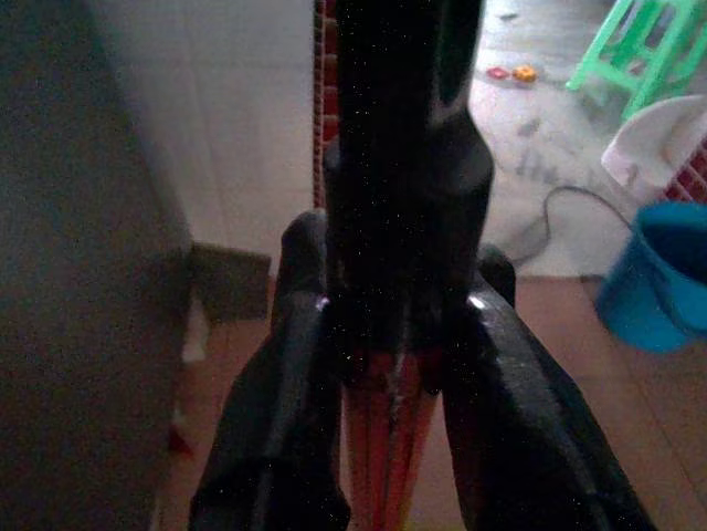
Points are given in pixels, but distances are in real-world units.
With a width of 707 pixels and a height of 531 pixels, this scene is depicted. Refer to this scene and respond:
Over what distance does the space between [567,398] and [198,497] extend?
0.164 feet

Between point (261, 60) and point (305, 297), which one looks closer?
point (305, 297)

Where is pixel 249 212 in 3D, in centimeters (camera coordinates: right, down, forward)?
(-20.1, -9.6, 85.4)

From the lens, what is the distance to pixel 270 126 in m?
0.721

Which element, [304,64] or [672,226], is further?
[672,226]

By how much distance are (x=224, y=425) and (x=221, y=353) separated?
0.853 metres

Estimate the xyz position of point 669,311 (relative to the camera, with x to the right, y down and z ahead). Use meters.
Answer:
(0.597, 0.090, 0.847)

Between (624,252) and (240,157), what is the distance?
77.7 centimetres

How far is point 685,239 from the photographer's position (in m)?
0.942

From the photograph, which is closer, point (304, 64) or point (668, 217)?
point (304, 64)

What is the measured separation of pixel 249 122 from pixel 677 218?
86.9 cm

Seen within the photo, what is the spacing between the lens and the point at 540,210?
123.3 centimetres

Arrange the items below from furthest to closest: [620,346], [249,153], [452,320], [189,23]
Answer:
[620,346] → [249,153] → [189,23] → [452,320]

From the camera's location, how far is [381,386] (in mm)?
83

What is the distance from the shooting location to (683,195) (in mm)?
1081

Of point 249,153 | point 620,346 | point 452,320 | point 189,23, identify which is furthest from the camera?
point 620,346

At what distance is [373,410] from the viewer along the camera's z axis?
89mm

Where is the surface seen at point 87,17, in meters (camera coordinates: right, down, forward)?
(-0.339, -0.312, 0.569)

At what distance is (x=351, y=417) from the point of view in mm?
95

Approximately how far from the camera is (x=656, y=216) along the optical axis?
0.916m

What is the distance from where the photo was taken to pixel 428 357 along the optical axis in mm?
78

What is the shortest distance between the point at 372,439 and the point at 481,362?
0.132 feet
